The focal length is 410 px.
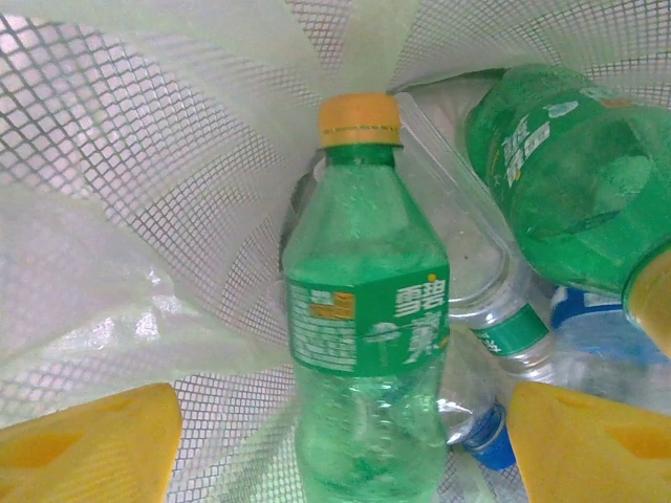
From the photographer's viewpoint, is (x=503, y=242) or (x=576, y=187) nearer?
(x=576, y=187)

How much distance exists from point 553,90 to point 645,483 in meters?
0.14

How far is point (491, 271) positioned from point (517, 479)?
0.359ft

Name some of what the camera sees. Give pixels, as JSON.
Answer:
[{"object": "bin", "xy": [127, 157]}]

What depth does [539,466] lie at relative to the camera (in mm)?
81

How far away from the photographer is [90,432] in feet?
0.23

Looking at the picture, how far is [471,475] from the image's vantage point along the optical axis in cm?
21.1

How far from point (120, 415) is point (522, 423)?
0.08 metres

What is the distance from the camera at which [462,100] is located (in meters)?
0.19

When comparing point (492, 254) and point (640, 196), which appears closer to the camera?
point (640, 196)

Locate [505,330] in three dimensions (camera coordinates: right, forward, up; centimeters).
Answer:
(7.9, 19.1, -3.7)

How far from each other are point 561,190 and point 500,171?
3.2cm

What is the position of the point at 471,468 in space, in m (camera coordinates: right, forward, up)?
(0.070, 0.213, -0.113)

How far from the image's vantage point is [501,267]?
186 mm

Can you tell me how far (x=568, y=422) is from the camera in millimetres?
71

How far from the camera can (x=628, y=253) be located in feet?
0.36

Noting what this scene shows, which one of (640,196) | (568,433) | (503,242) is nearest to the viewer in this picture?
(568,433)

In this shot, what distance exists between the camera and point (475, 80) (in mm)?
191
